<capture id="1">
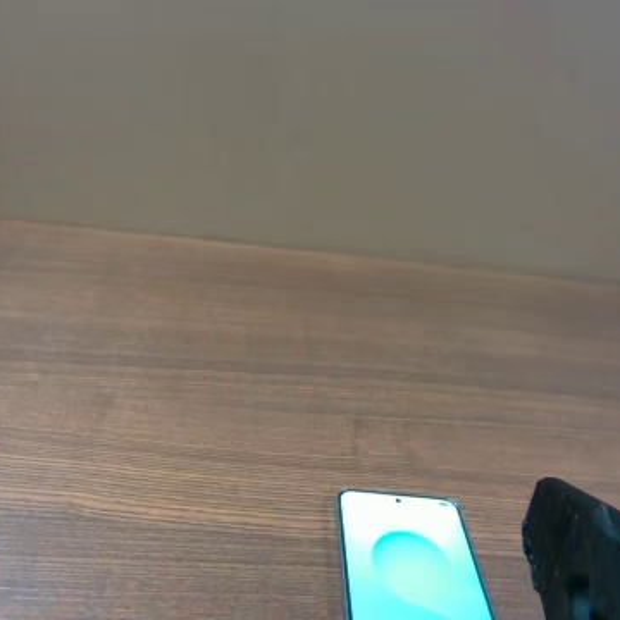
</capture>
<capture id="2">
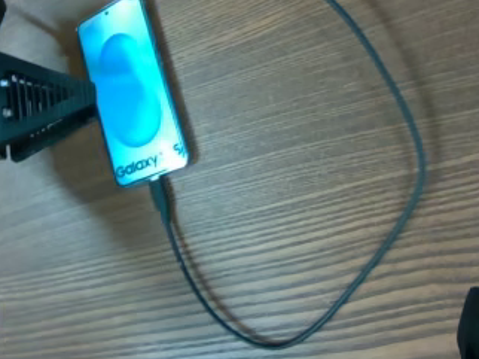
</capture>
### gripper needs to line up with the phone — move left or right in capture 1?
right

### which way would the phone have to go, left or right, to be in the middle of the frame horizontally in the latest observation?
right

